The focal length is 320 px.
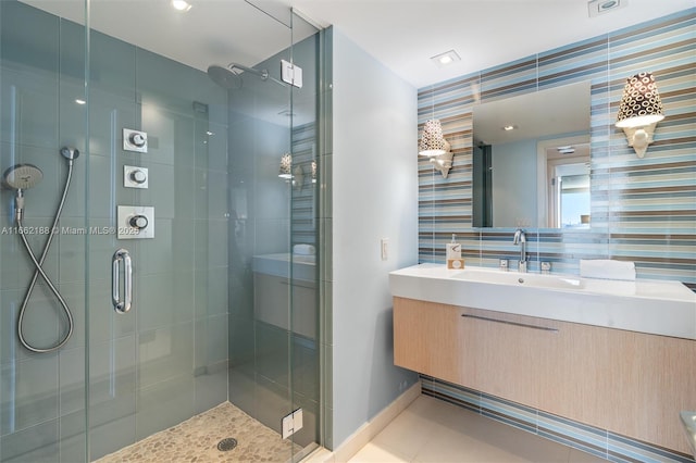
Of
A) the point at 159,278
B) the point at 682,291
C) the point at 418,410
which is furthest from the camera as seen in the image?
the point at 418,410

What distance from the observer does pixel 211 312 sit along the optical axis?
6.24ft

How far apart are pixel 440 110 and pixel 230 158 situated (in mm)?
1493

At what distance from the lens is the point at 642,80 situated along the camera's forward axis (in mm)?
1581

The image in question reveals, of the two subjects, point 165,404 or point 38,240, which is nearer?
point 38,240

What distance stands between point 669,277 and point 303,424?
2.00 meters

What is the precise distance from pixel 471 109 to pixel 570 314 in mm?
1428

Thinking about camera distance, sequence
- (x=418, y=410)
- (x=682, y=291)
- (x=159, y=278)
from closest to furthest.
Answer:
(x=682, y=291) < (x=159, y=278) < (x=418, y=410)

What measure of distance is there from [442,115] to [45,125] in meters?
2.21

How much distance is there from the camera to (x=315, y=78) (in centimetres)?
171

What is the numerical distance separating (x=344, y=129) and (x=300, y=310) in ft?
3.30

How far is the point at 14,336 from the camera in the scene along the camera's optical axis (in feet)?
4.48

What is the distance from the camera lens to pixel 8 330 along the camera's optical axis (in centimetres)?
135

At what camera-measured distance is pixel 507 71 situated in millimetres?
2045

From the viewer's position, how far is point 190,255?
1.86m

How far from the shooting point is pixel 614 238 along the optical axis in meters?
1.73

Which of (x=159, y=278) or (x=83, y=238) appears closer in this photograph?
(x=83, y=238)

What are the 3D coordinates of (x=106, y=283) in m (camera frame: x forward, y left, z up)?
(1.45, 1.09, -0.23)

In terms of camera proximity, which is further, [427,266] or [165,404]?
[427,266]

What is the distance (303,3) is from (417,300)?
64.1 inches

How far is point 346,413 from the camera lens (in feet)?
5.78

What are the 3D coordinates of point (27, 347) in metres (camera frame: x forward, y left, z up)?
(1.40, 1.40, -0.51)

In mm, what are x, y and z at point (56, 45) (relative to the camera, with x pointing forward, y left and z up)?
(1370, 1246, 796)
